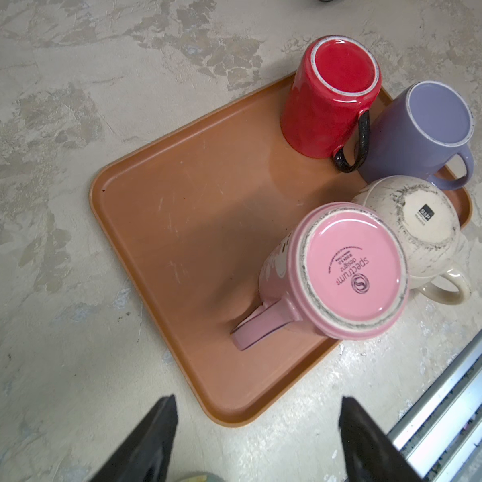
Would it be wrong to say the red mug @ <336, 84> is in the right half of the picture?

no

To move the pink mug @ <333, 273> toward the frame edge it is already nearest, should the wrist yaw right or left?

left

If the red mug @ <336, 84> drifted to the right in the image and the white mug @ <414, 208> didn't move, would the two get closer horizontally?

yes

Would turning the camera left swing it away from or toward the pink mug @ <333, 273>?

away from

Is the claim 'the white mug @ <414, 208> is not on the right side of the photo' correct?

no

